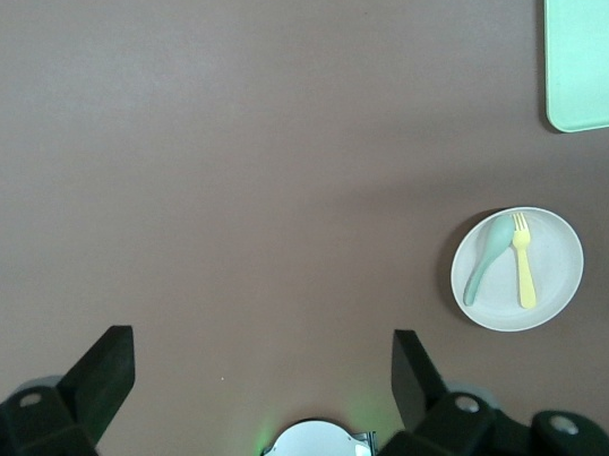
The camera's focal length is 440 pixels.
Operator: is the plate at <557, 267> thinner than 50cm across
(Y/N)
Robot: Y
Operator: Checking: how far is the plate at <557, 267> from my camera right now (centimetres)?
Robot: 66.8
